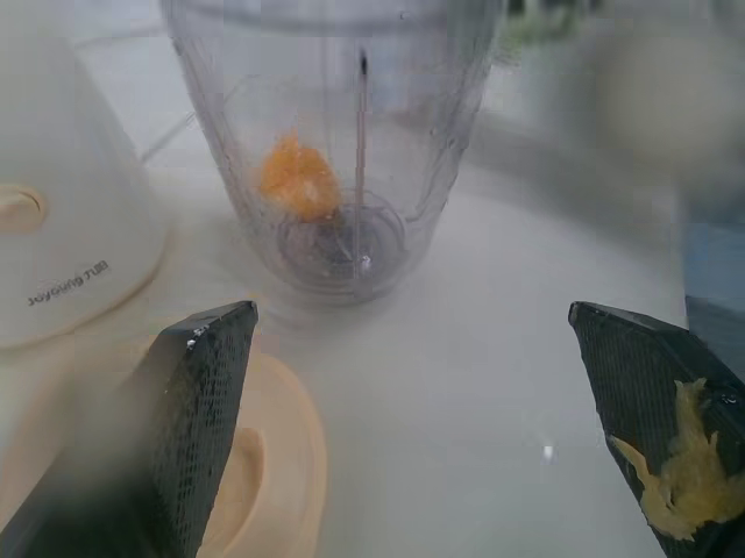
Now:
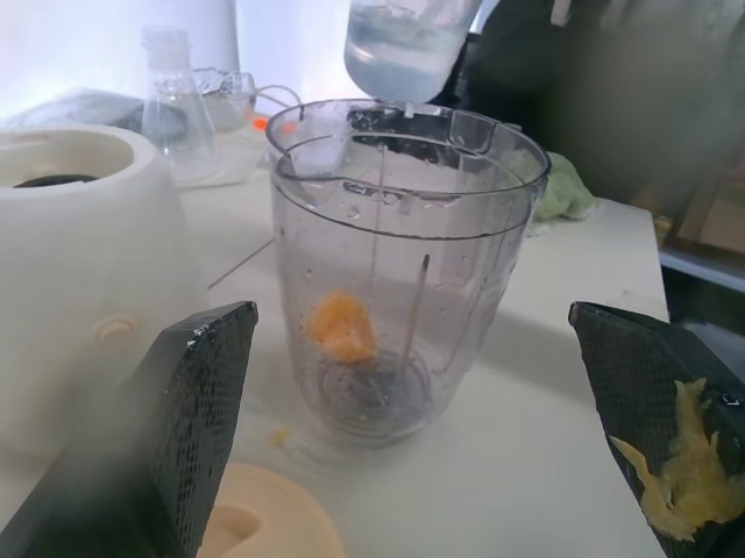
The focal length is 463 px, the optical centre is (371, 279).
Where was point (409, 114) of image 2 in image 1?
out of view
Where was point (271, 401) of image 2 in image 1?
[234, 267]
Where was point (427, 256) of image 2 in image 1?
[381, 70]
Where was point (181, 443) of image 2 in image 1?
on the gripper
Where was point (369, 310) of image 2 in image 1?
[321, 152]
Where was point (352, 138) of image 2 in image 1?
out of view
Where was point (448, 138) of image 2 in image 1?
out of view
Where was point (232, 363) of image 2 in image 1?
on the gripper
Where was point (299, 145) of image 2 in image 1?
out of view
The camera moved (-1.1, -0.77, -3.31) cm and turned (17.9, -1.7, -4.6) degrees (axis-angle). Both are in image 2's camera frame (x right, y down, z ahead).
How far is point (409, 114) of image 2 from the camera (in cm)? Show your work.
Same point in image 1: out of view, so can't triangulate
Depth by eye ≈ 25.5 cm
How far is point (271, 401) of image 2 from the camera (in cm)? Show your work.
Same point in image 1: (234, 267)
Lens distortion: small
Corrected for the turn = (234, 267) rotated by (-17.9, 1.7, 4.6) degrees = (239, 404)
Disparity in x = 239 − 271 = -32 px
Pixels from centre = 239 − 371 = -132 px
Depth = (focal length × move right − pixels from centre × move ahead) ÷ disparity = (463 × (-1.1) − (-132) × (-3.31)) ÷ (-32) = (-509.3 − 436.92) ÷ (-32) = -946.22 ÷ (-32) = 29.6 cm
